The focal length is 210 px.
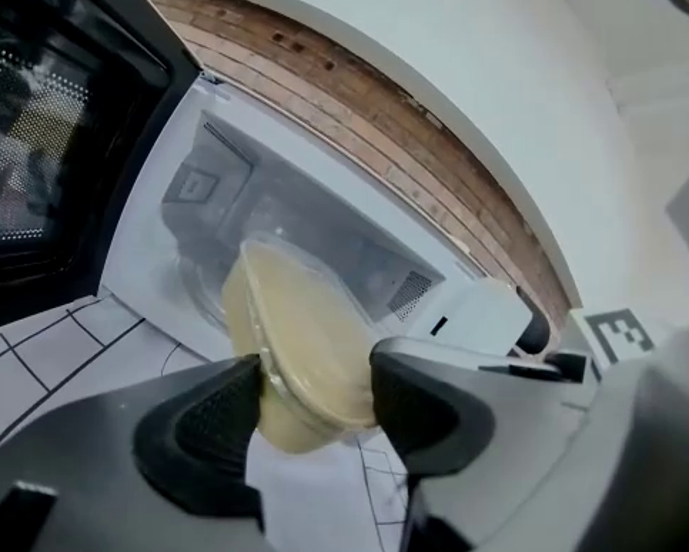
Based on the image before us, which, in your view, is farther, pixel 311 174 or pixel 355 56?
pixel 355 56

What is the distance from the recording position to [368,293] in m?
0.338

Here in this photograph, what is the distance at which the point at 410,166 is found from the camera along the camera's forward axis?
2.043 ft

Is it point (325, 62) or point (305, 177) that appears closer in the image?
point (305, 177)

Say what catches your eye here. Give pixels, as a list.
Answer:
- container (294, 347)

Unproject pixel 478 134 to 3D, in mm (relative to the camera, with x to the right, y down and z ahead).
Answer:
(410, -397, 516)

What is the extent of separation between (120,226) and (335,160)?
20.1cm

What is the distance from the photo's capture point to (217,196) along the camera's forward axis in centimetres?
33.4

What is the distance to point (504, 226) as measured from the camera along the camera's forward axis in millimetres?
764

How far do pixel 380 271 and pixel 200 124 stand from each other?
11.94 inches

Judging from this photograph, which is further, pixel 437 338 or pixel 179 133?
pixel 437 338

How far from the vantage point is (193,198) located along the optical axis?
0.877 ft

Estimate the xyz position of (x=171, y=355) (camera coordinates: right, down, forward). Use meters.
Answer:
(-0.175, 0.089, 0.177)

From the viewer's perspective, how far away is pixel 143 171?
0.391 feet

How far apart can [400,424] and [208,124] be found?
25.7 centimetres

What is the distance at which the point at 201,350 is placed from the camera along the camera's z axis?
0.188 metres

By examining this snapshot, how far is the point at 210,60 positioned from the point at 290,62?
0.262 metres

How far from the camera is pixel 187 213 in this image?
0.269 meters
